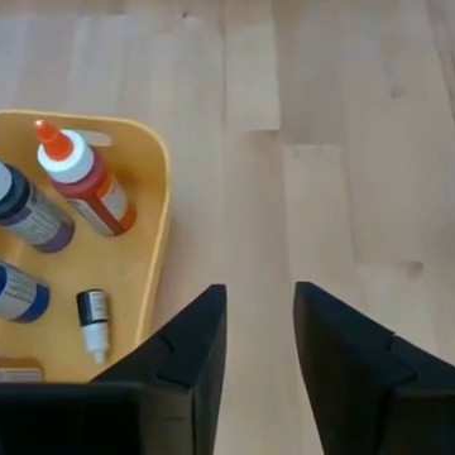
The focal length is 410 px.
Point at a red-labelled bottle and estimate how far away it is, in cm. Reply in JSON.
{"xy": [85, 182], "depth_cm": 24.0}
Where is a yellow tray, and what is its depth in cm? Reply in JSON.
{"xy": [113, 264], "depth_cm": 30.4}
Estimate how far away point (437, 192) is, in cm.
30.9
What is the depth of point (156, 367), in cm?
6.3
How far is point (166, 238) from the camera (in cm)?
28.7
